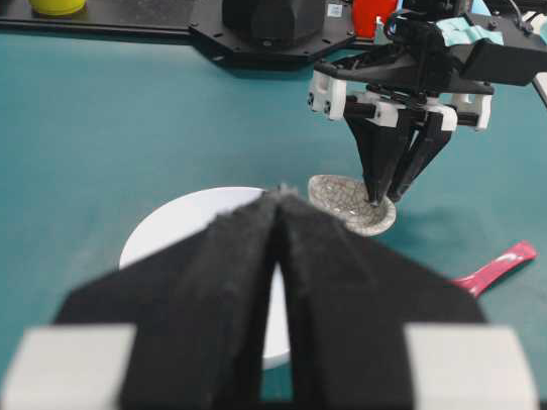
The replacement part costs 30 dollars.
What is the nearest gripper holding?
Nothing that can be seen
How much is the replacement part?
30 dollars
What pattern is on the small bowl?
A speckled, mottled pattern
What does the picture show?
A black robot arm grips a small speckled bowl beside a white plate on a teal table, with another gripper blurred in the foreground.
Estimate the camera's range to the point located at (x=377, y=0). A rough figure will do.
67 centimeters
